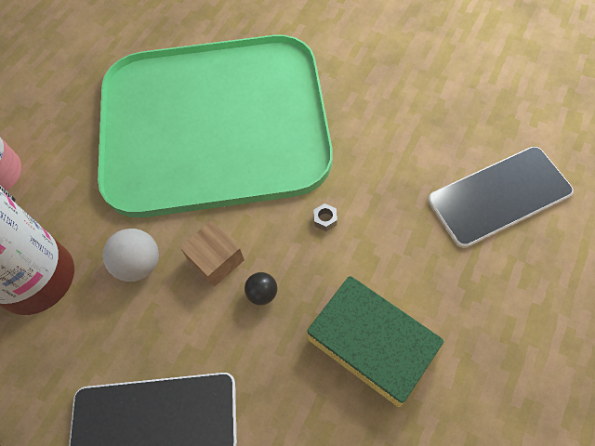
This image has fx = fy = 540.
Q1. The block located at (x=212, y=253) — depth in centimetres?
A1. 57.1 centimeters

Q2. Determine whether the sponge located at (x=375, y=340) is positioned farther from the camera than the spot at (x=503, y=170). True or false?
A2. False

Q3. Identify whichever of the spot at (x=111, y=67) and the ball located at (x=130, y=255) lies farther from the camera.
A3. The spot at (x=111, y=67)

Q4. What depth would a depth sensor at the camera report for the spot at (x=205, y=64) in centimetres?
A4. 73.0 centimeters

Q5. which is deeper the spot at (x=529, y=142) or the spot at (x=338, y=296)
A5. The spot at (x=529, y=142)

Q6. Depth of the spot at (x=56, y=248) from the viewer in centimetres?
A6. 57.3 centimeters

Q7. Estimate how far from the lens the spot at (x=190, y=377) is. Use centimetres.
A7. 54.0 centimeters

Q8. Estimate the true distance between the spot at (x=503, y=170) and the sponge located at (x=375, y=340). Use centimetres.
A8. 26.6 centimeters

